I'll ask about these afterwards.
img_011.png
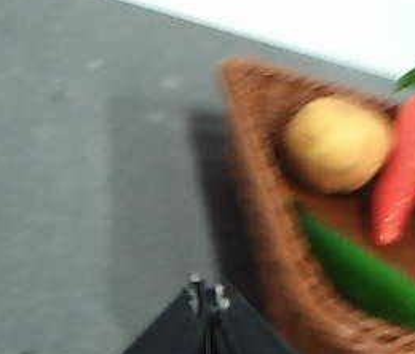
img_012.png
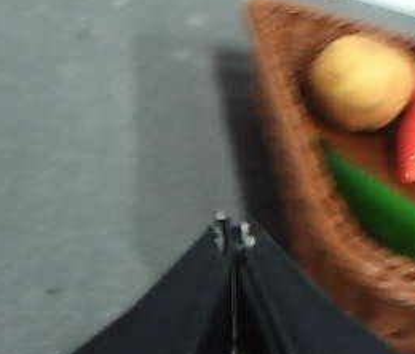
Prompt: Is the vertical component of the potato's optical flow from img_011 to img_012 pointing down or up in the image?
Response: Up.

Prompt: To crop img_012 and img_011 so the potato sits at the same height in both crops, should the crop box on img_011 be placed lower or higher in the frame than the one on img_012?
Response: Lower.

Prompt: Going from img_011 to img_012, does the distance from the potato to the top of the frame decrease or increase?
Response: Decrease.

